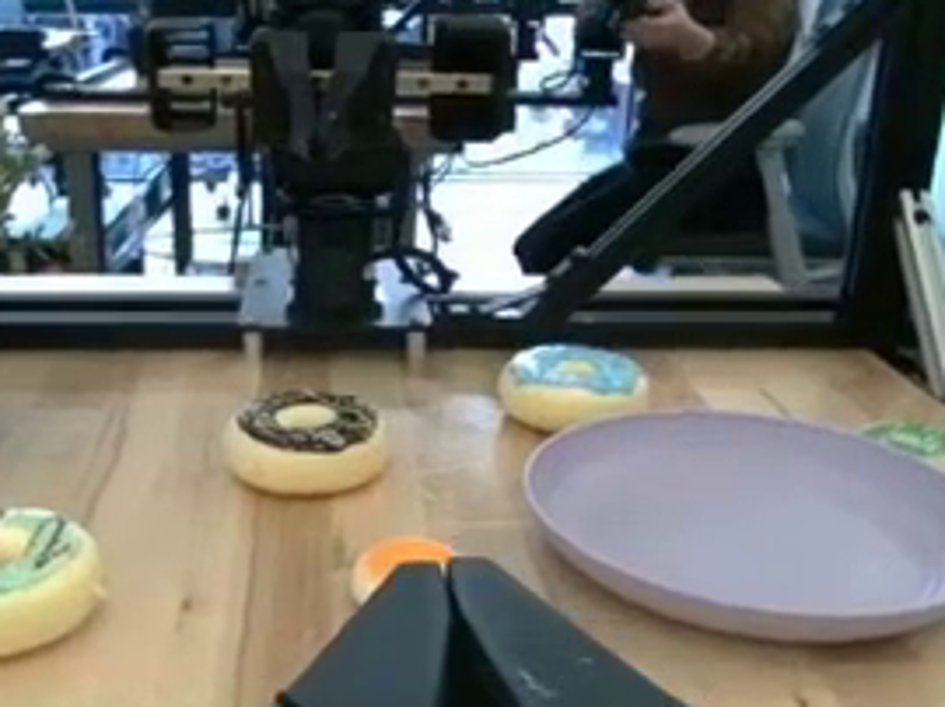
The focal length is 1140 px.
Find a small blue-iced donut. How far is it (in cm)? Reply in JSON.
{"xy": [568, 386], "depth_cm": 62.3}
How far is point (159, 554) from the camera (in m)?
0.492
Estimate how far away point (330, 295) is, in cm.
74.8
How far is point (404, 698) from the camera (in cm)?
7.5
